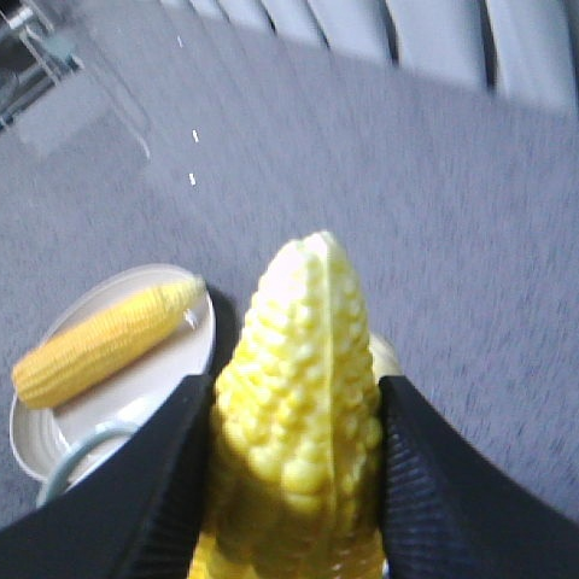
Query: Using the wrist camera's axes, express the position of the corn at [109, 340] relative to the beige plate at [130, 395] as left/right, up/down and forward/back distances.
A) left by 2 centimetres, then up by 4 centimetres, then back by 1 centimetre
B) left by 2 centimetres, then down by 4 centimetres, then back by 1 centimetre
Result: A)
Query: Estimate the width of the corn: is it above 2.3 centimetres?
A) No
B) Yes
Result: B)
